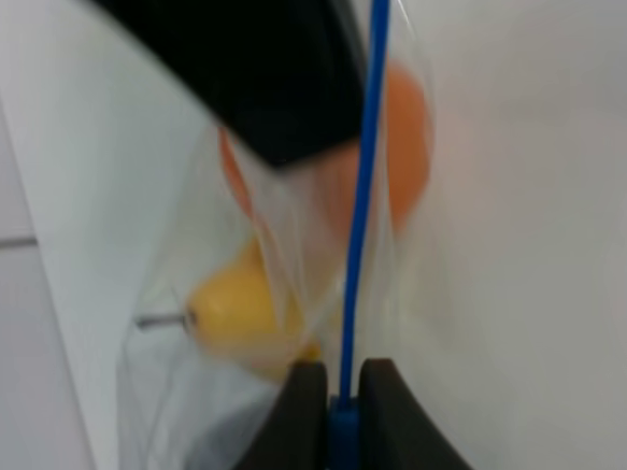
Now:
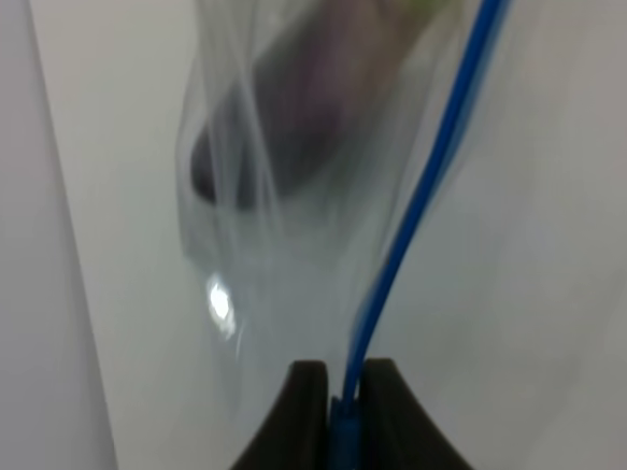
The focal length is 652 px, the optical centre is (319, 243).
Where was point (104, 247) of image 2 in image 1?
out of view
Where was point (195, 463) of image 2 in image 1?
out of view
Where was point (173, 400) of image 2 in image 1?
out of view
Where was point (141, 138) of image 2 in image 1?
out of view
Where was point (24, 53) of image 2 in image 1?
[79, 441]
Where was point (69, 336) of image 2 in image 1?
out of view
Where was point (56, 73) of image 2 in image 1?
[105, 453]
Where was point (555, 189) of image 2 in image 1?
out of view
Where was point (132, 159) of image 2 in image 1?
out of view
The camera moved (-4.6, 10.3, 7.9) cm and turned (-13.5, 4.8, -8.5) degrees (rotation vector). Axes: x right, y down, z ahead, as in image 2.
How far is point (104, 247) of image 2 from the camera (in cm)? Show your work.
Same point in image 1: out of view, so can't triangulate
Depth by eye ≈ 36.1 cm
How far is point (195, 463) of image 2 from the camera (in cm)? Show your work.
Same point in image 1: out of view, so can't triangulate
Depth by eye ≈ 33.6 cm
